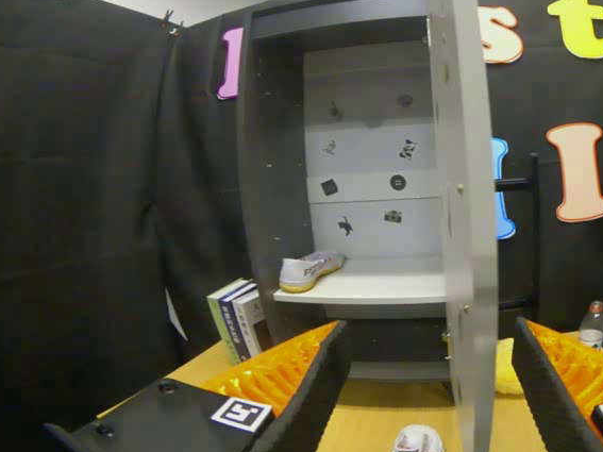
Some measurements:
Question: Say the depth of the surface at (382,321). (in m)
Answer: 0.829 meters

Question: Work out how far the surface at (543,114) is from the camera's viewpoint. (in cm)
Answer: 70.8 centimeters

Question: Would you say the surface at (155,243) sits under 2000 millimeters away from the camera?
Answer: yes

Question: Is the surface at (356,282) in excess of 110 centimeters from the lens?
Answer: no

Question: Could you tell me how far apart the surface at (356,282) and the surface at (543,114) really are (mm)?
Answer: 697 millimeters

